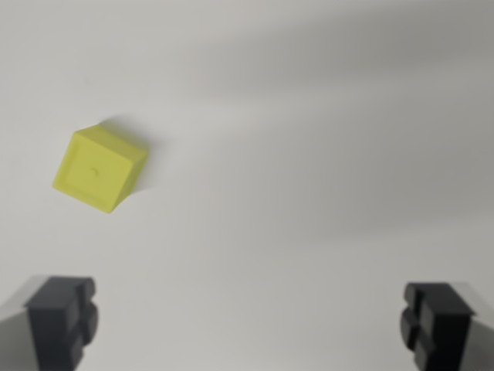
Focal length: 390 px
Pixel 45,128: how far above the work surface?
0.0 inches
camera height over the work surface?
15.1 inches
